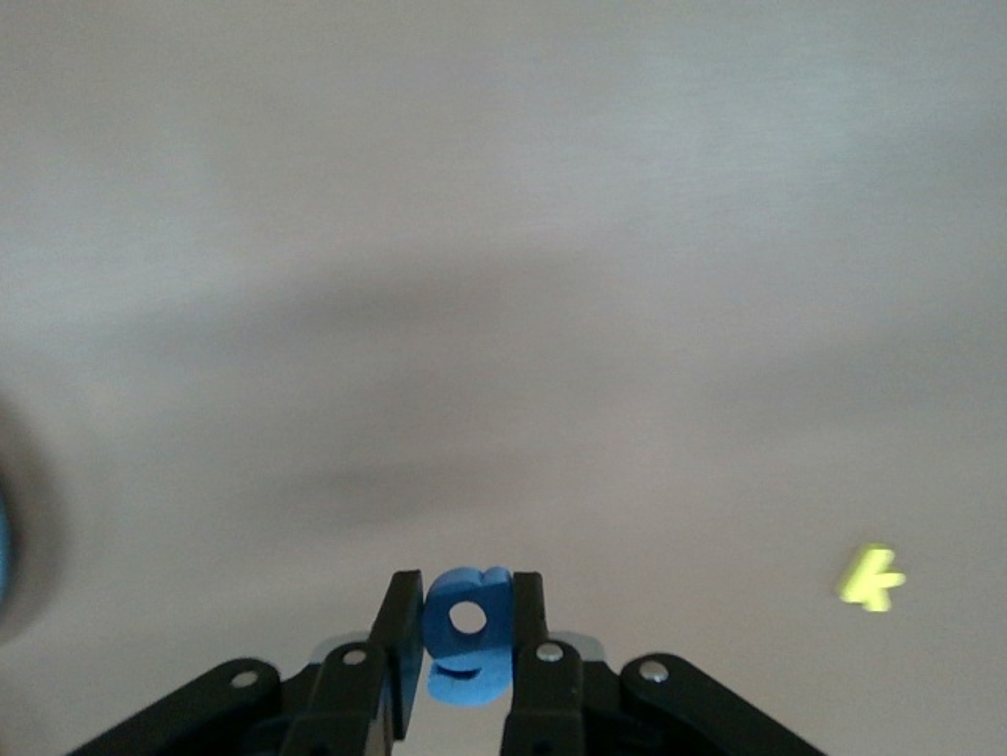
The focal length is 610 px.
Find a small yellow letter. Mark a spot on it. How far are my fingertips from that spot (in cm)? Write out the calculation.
Where the fingertips would meet: pixel (466, 602), depth ≈ 16.4 cm
Small yellow letter: pixel (869, 578), depth ≈ 31.7 cm
Ahead = object depth - fingertip depth = 31.7 - 16.4 = 15.3 cm
Right of the fingertips ≈ 20.1 cm
Down from the fingertips ≈ 4.4 cm
Total distance = √(ahead² + right² + down²) = √(15.3² + 20.1² + 4.4²) = 25.6 cm
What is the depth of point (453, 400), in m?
0.304
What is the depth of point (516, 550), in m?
0.324
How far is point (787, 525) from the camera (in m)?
0.316
